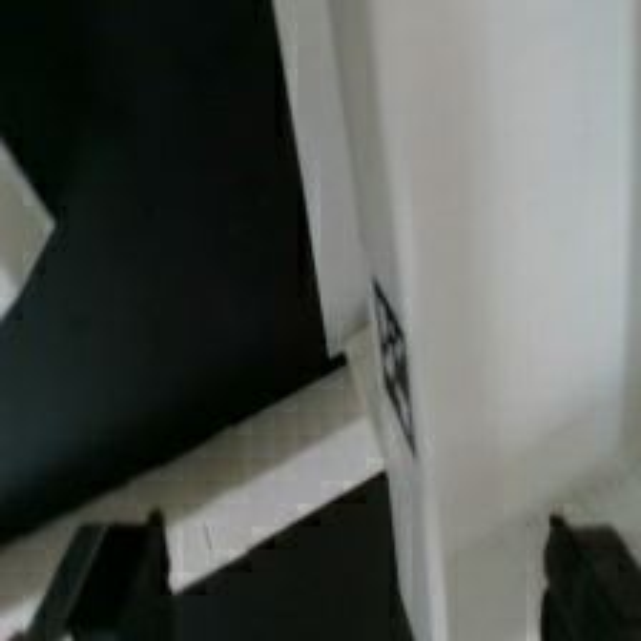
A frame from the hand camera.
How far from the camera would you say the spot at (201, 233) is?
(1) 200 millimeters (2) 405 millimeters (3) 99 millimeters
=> 1
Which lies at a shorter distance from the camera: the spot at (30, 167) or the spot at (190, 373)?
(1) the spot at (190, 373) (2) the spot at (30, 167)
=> 2
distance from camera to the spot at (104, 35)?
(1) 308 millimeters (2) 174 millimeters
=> 2
